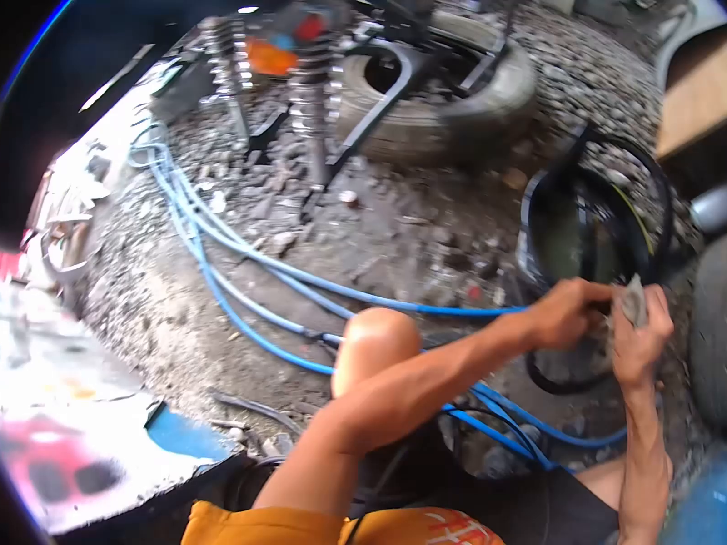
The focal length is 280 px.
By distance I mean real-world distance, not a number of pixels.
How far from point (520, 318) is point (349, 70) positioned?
737 millimetres

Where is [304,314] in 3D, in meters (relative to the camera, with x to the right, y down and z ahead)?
(-0.136, 0.095, 0.625)

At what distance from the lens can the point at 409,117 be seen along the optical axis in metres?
0.49

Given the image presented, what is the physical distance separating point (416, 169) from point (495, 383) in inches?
21.17

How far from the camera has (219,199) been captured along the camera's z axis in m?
0.81

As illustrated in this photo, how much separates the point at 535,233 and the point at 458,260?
218 mm

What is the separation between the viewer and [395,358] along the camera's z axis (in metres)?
0.30

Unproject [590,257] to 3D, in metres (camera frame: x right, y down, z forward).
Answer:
(0.357, -0.028, 0.334)

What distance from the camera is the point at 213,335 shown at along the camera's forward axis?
0.69m

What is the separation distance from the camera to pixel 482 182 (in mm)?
620

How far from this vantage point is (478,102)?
1.581 ft

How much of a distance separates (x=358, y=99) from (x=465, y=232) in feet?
1.32

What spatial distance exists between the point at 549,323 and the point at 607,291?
0.10 meters

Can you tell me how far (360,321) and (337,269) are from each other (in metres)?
0.32

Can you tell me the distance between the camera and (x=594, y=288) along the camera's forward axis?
0.23 metres

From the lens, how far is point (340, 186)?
71.2 centimetres

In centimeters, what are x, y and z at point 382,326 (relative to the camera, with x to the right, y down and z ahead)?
(2.2, 6.2, 31.6)

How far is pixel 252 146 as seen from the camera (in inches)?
19.73
